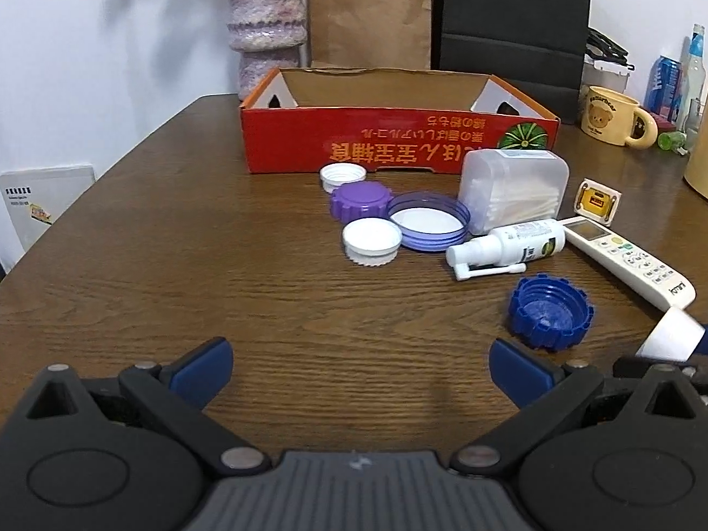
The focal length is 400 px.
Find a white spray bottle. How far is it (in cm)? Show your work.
Location: (511, 245)
Edges: (502, 226), (510, 272)
Span in pixels = √((510 - 502)² + (272 - 226)²) = 47 px
Physical span ≈ 3.3 cm
Depth = focal length × physical span / span in pixels = 400 × 3.3 / 47 = 28.1 cm
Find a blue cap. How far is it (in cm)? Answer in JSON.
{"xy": [551, 310], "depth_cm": 23.7}
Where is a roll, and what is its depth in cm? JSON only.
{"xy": [670, 334], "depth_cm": 15.7}
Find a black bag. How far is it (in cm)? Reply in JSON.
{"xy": [513, 15], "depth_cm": 54.1}
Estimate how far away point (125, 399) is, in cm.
7.9
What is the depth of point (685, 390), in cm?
6.8
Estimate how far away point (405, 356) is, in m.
0.22
